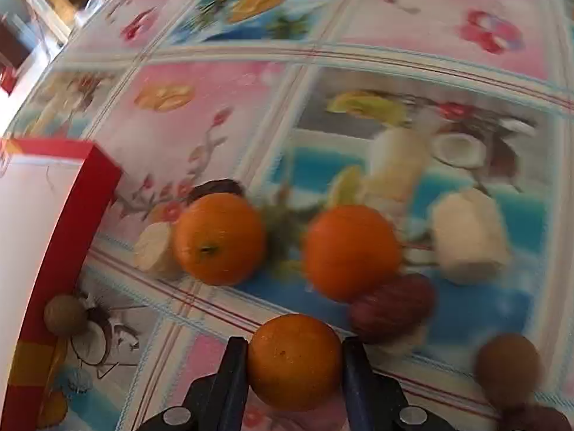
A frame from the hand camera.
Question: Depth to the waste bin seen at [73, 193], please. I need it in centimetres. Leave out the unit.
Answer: Not in frame.

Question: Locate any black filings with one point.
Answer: Can't see any black filings.

